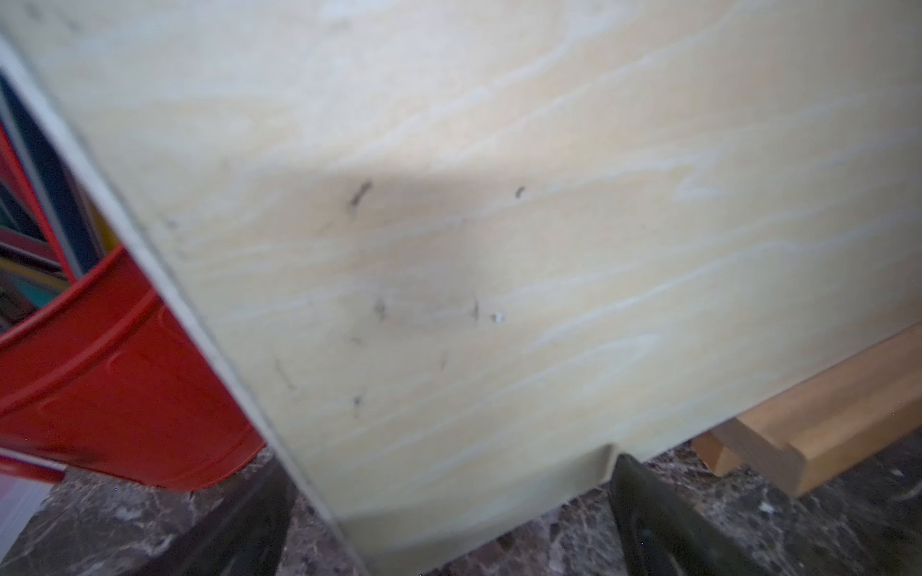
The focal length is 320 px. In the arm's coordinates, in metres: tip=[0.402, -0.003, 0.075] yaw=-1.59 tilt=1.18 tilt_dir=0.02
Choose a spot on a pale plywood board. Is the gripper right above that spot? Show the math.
Pale plywood board: at (699, 257)
Spot straight below the gripper: (451, 469)
Offset right in the picture ≈ 0.063 m
Offset up in the picture ≈ 0.029 m
Picture right, in the arm's axes = (cos(yaw), sin(yaw)) = (cos(-1.59), sin(-1.59)) = (-0.019, -1.000)
Picture up, in the arm's axes = (-sin(yaw), cos(yaw)) = (1.000, -0.019)
Move = offset right · picture right + offset up · picture up = 0.063 · (-0.019, -1.000) + 0.029 · (1.000, -0.019) = (0.028, -0.064) m
Target = tip + move = (0.402, -0.003) + (0.028, -0.064) = (0.430, -0.067) m
Length of the move = √(0.028² + (-0.064)²) = 0.070 m
Lined up (within 0.02 m)? 0.070 ≥ 0.02, so no
